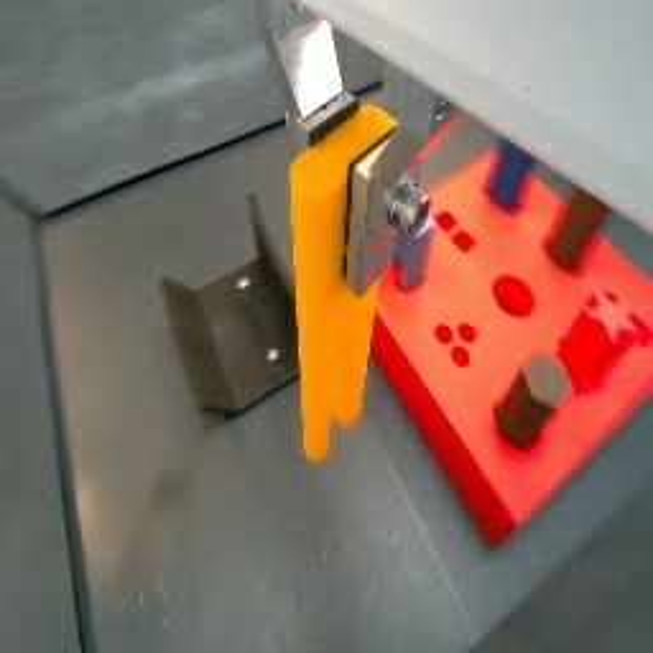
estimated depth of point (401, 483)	33.5 cm.
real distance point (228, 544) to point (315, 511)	7.1 cm.
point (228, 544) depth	31.4 cm.
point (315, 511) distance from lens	32.5 cm.
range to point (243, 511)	32.6 cm.
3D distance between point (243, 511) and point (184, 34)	44.4 cm.
